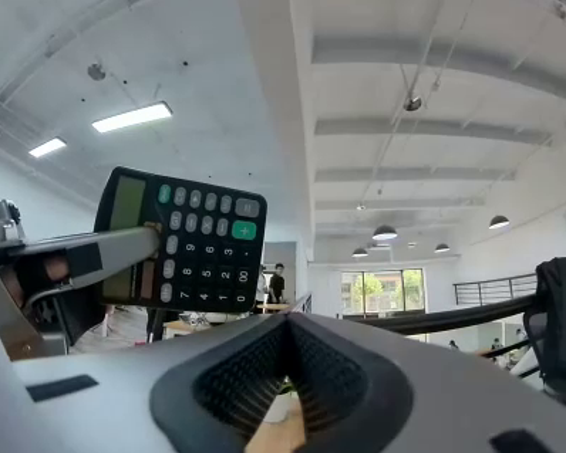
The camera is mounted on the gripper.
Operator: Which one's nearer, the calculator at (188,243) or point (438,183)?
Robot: The calculator at (188,243) is closer to the camera.
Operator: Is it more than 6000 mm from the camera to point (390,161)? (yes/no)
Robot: No
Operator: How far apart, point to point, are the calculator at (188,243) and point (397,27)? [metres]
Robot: Approximately 2.936 m.
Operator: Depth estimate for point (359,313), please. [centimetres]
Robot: I'd estimate 671.8 cm.
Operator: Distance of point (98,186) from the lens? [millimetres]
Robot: I'd estimate 4895 mm.
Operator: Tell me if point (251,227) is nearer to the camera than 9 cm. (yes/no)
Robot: No
